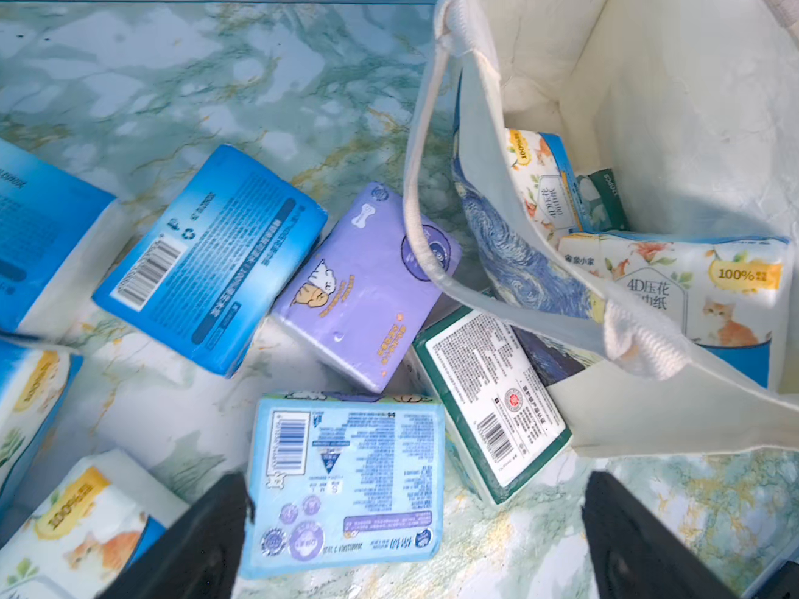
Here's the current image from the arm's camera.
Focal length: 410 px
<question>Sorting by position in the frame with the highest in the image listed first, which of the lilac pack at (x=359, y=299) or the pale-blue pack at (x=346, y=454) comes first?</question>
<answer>The lilac pack.</answer>
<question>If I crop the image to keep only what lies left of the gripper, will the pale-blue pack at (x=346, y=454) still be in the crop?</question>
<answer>Yes.</answer>
